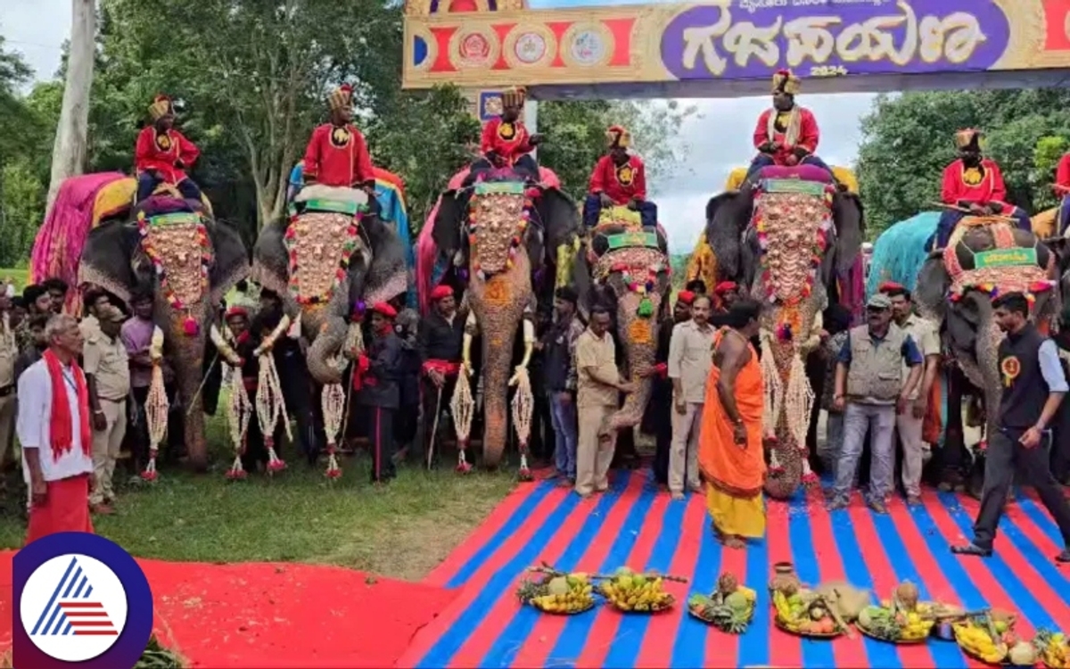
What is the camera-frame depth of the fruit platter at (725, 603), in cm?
447.1
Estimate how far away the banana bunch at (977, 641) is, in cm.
416.0
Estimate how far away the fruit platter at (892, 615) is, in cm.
435.2
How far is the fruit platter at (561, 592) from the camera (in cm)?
461.3
